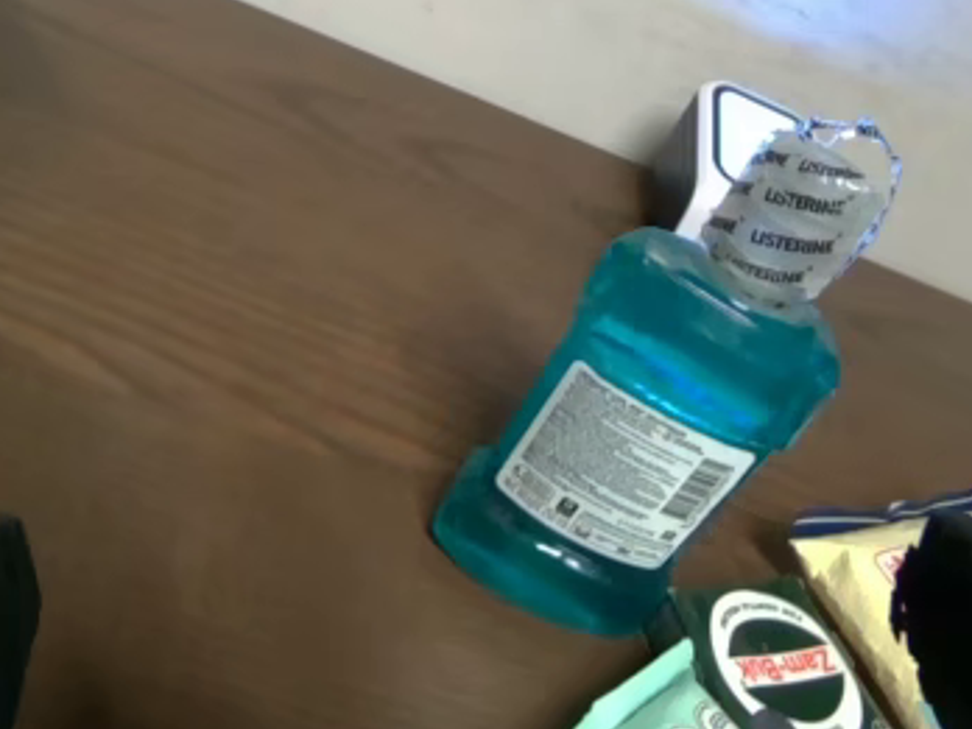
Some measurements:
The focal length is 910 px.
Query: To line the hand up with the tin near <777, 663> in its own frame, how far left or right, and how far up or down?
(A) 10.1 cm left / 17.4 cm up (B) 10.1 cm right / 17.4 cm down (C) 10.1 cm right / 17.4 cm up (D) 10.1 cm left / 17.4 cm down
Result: B
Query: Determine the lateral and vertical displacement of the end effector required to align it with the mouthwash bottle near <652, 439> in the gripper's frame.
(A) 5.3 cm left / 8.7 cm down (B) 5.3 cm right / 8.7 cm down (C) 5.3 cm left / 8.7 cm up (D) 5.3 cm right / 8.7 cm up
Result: B
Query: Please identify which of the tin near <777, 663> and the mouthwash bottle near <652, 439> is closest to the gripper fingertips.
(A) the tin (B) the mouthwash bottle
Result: B
